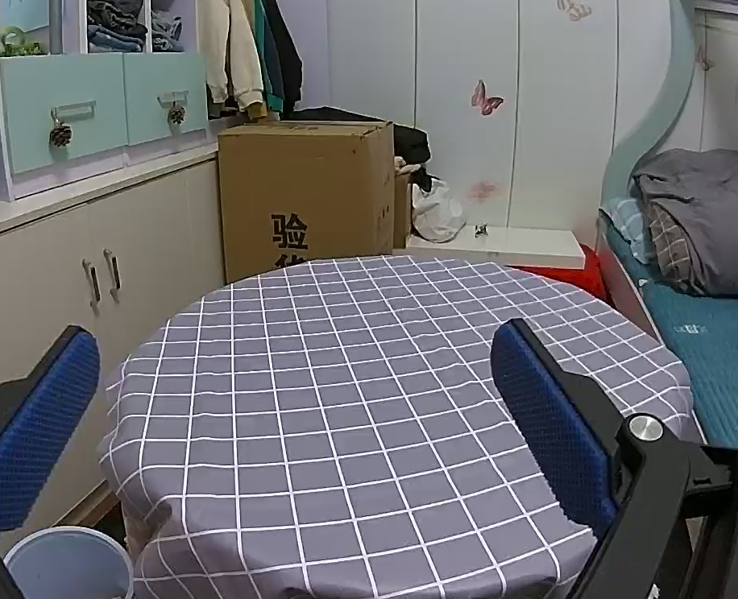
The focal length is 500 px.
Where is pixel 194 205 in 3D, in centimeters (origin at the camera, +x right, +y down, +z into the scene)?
(-47.6, -24.9, 128.3)

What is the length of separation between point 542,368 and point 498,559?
0.834ft

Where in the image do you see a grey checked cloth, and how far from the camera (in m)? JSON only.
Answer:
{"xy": [374, 416], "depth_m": 0.435}

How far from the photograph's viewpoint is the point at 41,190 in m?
0.873

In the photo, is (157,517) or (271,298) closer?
(157,517)

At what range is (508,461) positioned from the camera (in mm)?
376

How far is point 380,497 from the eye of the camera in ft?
1.135

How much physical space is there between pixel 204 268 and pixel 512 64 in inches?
52.20

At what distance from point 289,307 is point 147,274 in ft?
2.231

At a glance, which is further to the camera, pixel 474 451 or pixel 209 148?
pixel 209 148

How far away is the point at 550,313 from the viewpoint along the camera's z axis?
599mm

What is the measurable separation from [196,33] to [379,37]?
2.478 ft

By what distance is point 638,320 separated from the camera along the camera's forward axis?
1291mm

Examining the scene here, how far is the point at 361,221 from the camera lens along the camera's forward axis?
4.309 feet

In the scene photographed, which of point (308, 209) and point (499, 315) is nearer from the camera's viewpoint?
point (499, 315)

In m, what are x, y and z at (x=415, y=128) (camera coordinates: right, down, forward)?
(0.191, -0.658, 1.855)

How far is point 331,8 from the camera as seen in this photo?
171.0 cm

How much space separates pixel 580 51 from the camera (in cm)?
158.8
